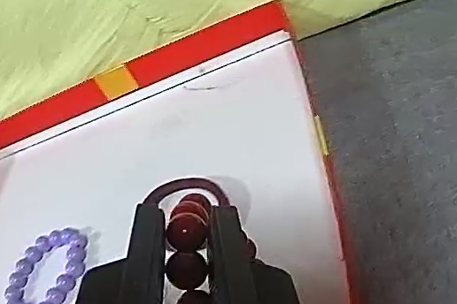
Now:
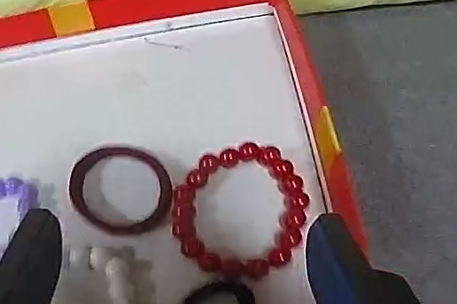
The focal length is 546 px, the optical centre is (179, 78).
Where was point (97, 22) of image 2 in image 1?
[139, 81]
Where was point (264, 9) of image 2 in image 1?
[280, 37]
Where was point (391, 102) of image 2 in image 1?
[400, 96]
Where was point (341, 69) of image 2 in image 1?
[353, 75]
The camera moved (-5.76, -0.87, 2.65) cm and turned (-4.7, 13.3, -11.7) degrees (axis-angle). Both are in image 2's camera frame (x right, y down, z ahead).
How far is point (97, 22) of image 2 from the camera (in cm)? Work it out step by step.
Match in image 1: (139, 81)
Lens distortion: small
With the camera's turn undone = (139, 81) rotated by (4.7, -13.3, 11.7) degrees = (12, 13)
Parallax in x = 12 − 97 = -85 px
Pixels from centre = 12 − 179 = -167 px
Depth = (focal length × move right − pixels from centre × move ahead) / parallax = (546 × (-5.76) − (-167) × 2.65) / (-85) = (-3144.96 − (-442.55)) / (-85) = -2702.41 / (-85) = 31.8 cm
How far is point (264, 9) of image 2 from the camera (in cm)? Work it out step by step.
Match in image 1: (280, 37)
Lens distortion: small
With the camera's turn undone = (280, 37) rotated by (4.7, -13.3, 11.7) degrees = (164, 1)
Parallax in x = 164 − 264 = -100 px
Pixels from centre = 164 − 179 = -15 px
Depth = (focal length × move right − pixels from centre × move ahead) / parallax = (546 × (-5.76) − (-15) × 2.65) / (-100) = (-3144.96 − (-39.75)) / (-100) = -3105.21 / (-100) = 31.1 cm
